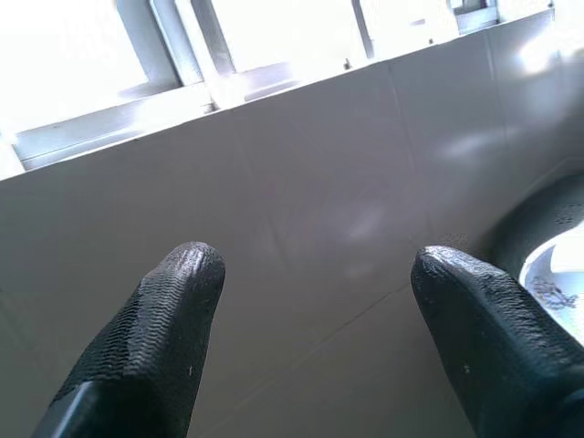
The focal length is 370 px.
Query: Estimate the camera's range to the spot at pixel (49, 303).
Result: 24.0 cm
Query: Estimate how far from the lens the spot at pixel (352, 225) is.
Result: 37.0 cm
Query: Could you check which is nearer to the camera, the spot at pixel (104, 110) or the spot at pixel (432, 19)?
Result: The spot at pixel (104, 110)
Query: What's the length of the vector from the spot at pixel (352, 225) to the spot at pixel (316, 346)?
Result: 12.3 cm
